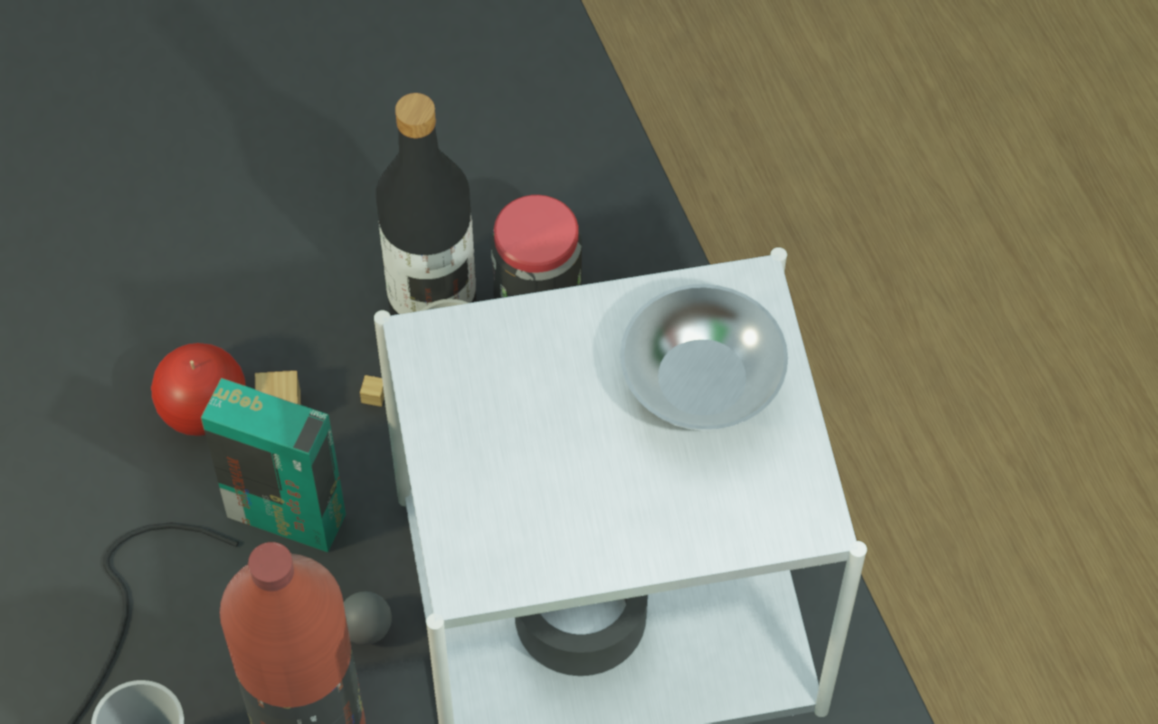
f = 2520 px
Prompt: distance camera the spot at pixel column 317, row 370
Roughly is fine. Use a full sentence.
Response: The range from the camera to the spot at pixel column 317, row 370 is 2.2 m.

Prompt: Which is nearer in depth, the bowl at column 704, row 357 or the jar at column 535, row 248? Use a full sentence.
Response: Between the jar at column 535, row 248 and the bowl at column 704, row 357, the nearer to the camera turns out to be the bowl.

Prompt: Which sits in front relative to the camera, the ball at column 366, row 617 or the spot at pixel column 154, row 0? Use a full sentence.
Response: Between the ball at column 366, row 617 and the spot at pixel column 154, row 0, the one more in the foreground is the ball at column 366, row 617.

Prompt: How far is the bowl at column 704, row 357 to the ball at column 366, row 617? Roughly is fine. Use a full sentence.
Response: As the crow flies, the bowl at column 704, row 357 to the ball at column 366, row 617 is 0.4 m.

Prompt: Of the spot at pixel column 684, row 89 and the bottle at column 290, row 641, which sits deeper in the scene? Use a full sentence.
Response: Comparing how far the spot at pixel column 684, row 89 and the bottle at column 290, row 641 are from the camera, the farther is the spot at pixel column 684, row 89.

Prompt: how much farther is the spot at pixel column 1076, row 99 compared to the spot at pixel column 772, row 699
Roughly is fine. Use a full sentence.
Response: Measured from the camera, the spot at pixel column 1076, row 99 sits behind the spot at pixel column 772, row 699 by 1.1 m.

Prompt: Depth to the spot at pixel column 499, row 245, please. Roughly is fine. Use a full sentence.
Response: In this image, the depth of the spot at pixel column 499, row 245 is roughly 2.1 m.

